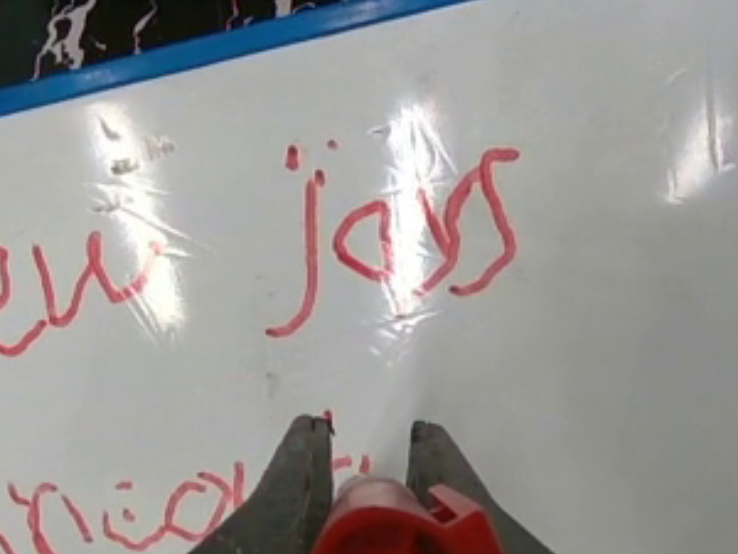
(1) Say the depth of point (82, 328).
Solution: 23 cm
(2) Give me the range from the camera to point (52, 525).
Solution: 25 cm
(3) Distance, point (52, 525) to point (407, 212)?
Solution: 13 cm
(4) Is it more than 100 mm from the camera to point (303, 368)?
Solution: yes
